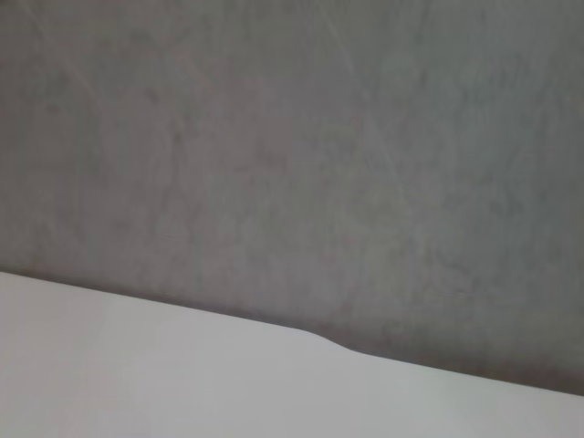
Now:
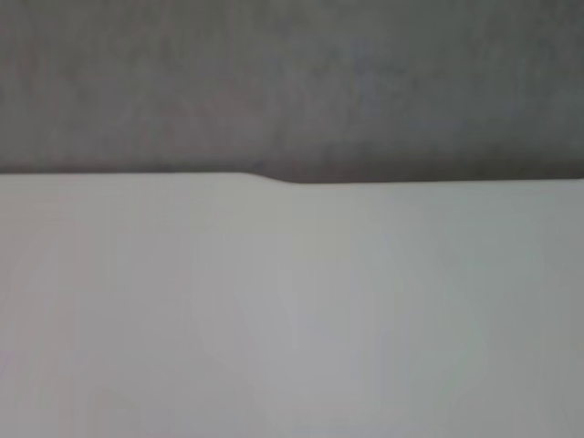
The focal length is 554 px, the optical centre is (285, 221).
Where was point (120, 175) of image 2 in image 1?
[200, 314]
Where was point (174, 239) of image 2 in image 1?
[243, 382]
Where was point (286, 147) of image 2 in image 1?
[349, 318]
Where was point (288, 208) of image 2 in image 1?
[347, 375]
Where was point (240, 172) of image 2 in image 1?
[303, 333]
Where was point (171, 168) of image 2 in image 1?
[243, 316]
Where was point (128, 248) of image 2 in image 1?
[202, 381]
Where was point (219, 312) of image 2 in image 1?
out of view
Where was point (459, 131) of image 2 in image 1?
[508, 336]
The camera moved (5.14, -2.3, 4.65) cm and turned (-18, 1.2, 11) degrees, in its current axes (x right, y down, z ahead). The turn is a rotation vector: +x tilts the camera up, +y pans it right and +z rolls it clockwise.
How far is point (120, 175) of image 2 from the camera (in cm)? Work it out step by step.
Match in image 1: (200, 314)
Lens distortion: small
Corrected for the turn = (200, 314) rotated by (18, -1.2, -11) degrees = (191, 155)
Parallax in x = 191 - 120 = 71 px
Pixels from centre = 191 - 285 = -94 px
Depth = (focal length × move right - pixels from centre × move ahead) / parallax = (554 × 5.14 - (-94) × 4.65) / 71 = (2847.56 - (-437.1)) / 71 = 3284.66 / 71 = 46.3 cm
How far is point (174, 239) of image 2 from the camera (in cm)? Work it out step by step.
Match in image 1: (243, 382)
Lens distortion: small
Corrected for the turn = (243, 382) rotated by (18, -1.2, -11) degrees = (247, 211)
Parallax in x = 247 - 174 = 73 px
Pixels from centre = 247 - 285 = -38 px
Depth = (focal length × move right - pixels from centre × move ahead) / parallax = (554 × 5.14 - (-38) × 4.65) / 73 = (2847.56 - (-176.7)) / 73 = 3024.26 / 73 = 41.4 cm
